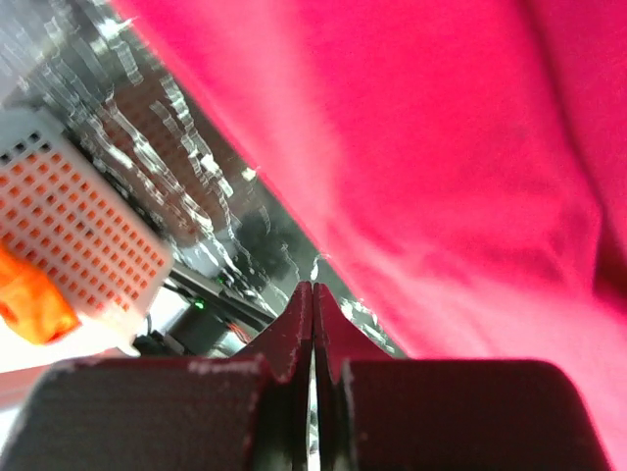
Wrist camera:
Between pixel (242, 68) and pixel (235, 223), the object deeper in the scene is pixel (235, 223).
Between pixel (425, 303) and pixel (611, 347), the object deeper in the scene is pixel (425, 303).
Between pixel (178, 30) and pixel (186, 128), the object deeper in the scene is pixel (186, 128).
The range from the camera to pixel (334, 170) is 14.2 cm.
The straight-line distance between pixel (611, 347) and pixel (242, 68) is 15.3 cm.
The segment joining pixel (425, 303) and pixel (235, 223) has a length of 13.2 cm.
